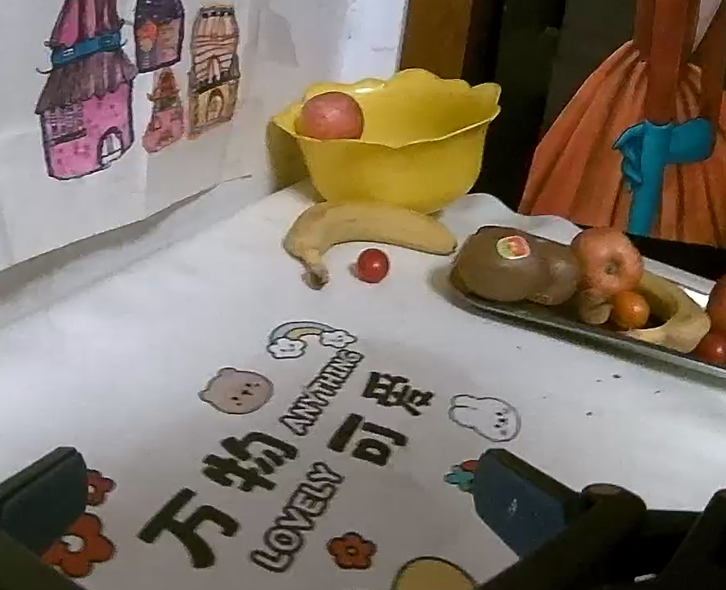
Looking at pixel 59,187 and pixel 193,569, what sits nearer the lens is pixel 193,569.
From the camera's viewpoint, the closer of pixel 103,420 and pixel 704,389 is pixel 103,420.
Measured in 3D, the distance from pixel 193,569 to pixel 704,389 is 14.3 inches.
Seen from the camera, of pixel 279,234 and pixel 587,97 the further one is pixel 587,97.
